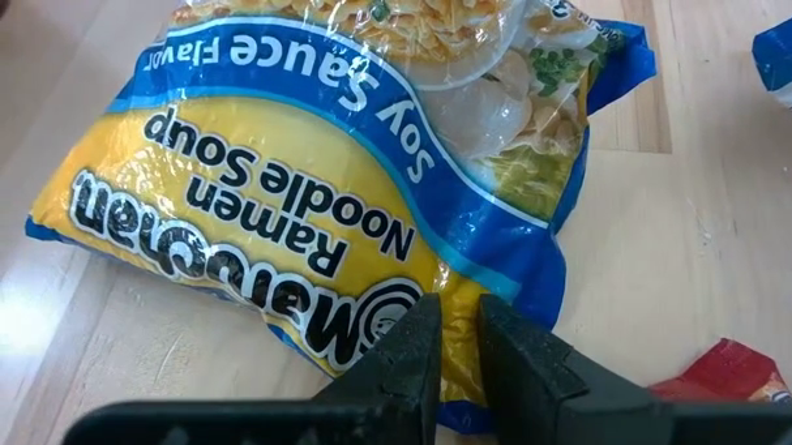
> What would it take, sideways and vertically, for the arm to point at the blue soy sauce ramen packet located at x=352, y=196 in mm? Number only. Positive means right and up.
(-24, 33)
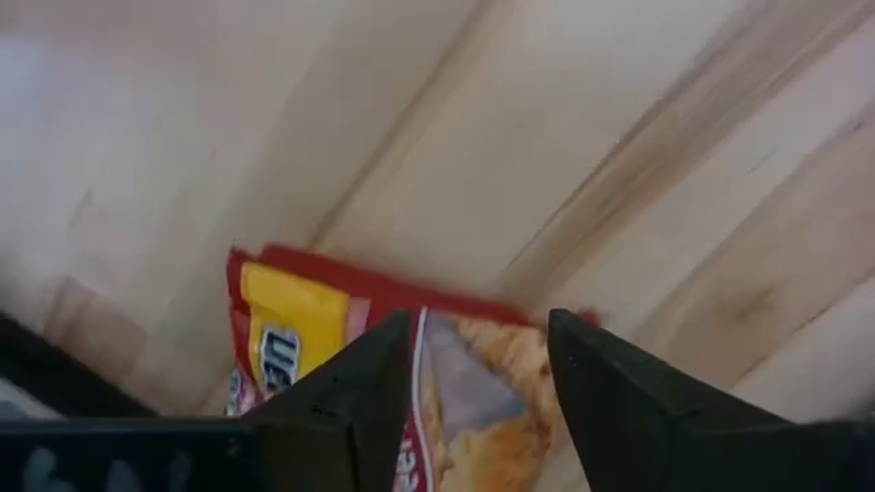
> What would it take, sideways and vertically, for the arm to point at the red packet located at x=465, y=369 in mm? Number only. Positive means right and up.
(-3, -23)
